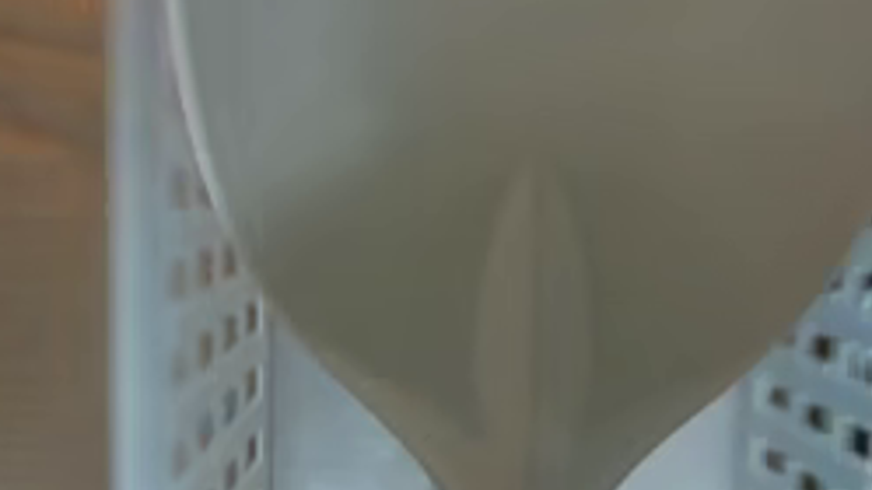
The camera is 24.1 cm above the table.
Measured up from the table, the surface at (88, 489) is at 0.0 cm.
